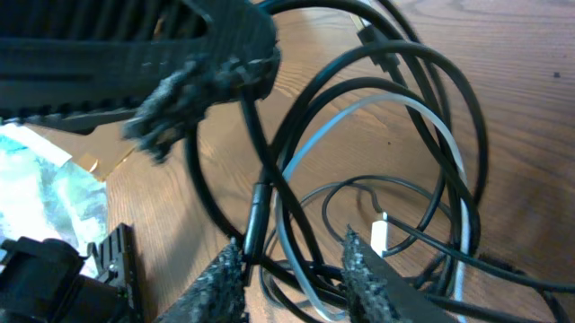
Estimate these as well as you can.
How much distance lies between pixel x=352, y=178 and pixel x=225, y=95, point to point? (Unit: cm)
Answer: 28.2 cm
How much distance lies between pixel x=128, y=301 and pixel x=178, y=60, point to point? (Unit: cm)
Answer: 42.2 cm
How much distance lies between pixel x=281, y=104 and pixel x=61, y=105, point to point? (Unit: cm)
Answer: 48.4 cm
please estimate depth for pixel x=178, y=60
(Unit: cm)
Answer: 6.1 cm
